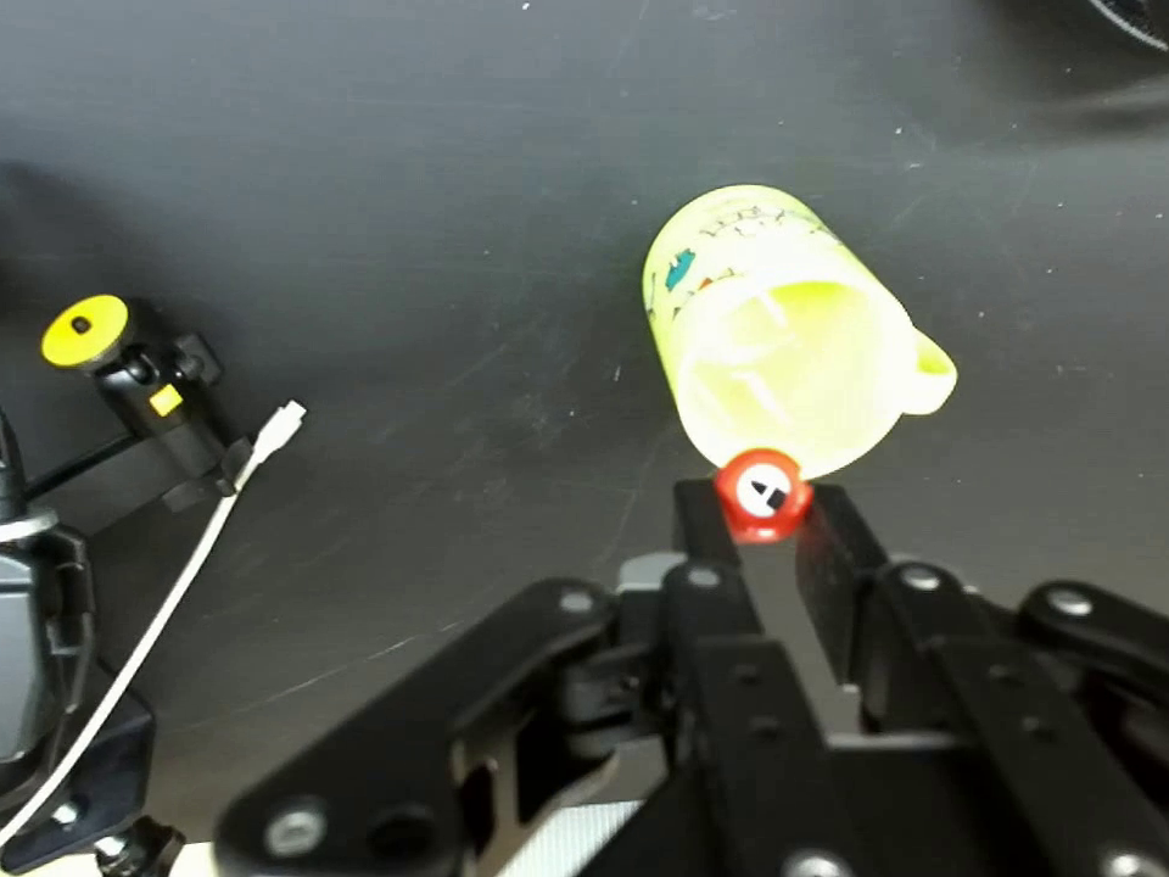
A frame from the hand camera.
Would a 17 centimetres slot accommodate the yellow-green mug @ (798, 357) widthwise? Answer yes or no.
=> Yes
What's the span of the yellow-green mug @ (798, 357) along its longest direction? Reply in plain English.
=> I'd put the yellow-green mug @ (798, 357) at 12.2 centimetres.
